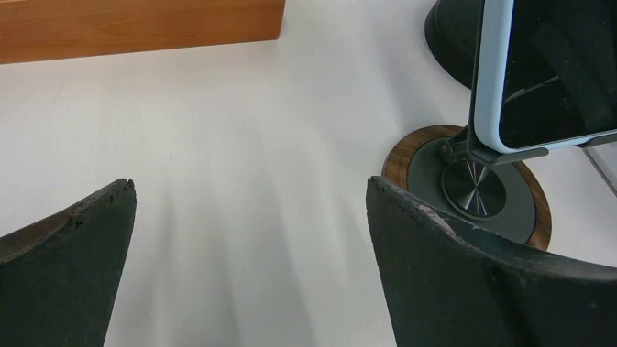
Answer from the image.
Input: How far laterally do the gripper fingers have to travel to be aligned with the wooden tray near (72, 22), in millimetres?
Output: left 106
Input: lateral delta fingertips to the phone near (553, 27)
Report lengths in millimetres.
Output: right 108
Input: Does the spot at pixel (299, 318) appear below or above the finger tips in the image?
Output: below
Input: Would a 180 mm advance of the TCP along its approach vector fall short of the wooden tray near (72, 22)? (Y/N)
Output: N
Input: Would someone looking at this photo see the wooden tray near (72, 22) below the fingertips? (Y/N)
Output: N
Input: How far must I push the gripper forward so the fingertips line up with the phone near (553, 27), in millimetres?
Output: 37
